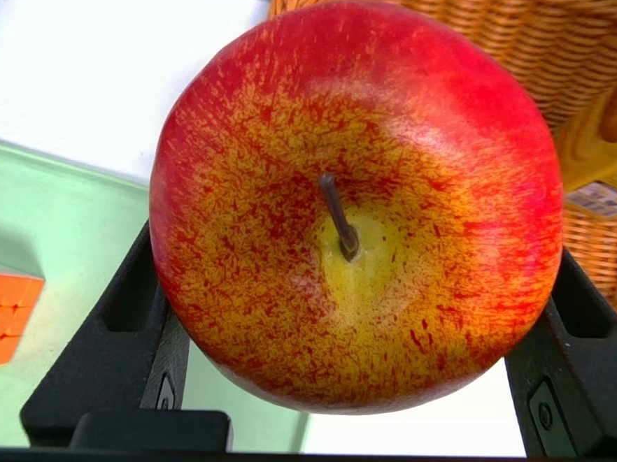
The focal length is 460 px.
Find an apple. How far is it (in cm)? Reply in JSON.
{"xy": [357, 204], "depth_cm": 7.1}
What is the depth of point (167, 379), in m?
0.08
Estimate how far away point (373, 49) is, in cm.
6.7
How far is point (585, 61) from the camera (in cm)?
28.1
